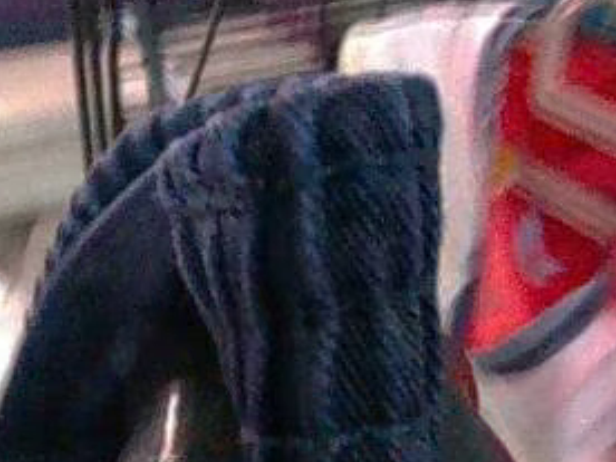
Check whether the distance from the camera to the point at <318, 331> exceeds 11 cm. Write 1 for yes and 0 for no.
0
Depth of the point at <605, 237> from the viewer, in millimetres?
About 392 mm.
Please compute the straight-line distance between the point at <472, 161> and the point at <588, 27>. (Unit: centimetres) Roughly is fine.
approx 7 cm
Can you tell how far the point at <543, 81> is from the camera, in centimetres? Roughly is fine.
Close to 38 cm.
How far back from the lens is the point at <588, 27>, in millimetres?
About 368 mm.
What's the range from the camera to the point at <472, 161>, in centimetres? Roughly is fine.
Its depth is about 39 cm.
